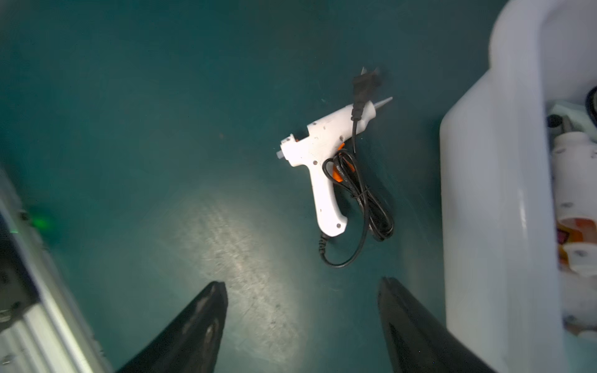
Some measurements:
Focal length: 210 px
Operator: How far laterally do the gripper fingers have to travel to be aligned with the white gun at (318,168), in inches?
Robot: 0.7in to the right or so.
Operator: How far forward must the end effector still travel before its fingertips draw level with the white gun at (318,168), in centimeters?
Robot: Around 13.0cm forward.
